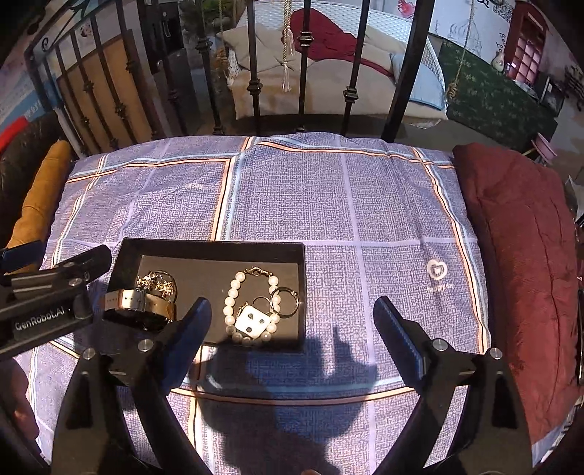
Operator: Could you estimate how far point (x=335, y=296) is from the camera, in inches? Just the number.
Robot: 8.5
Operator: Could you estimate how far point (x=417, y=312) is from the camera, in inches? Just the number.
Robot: 8.0
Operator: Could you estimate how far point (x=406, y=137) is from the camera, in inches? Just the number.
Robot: 47.7
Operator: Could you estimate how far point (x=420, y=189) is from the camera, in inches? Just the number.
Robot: 11.1
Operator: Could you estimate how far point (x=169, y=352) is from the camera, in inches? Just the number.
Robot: 2.4
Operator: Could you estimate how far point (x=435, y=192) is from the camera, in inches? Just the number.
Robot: 11.1
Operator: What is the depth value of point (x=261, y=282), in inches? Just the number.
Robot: 8.8
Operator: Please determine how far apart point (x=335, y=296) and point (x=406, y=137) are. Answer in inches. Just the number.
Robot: 55.4
